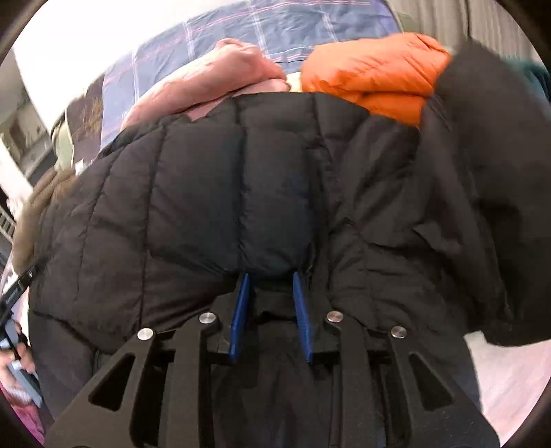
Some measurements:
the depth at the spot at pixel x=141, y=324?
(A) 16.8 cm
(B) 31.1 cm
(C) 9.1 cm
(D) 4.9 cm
(C)
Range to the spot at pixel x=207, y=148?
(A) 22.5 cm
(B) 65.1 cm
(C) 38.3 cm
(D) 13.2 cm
(D)
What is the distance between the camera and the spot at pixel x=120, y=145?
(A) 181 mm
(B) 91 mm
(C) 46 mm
(A)
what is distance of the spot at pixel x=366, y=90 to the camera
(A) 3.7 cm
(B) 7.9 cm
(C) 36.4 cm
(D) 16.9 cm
(D)
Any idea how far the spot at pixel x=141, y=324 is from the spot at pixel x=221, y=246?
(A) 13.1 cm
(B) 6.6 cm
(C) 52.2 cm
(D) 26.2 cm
(B)
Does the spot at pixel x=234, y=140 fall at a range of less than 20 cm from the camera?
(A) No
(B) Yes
(B)
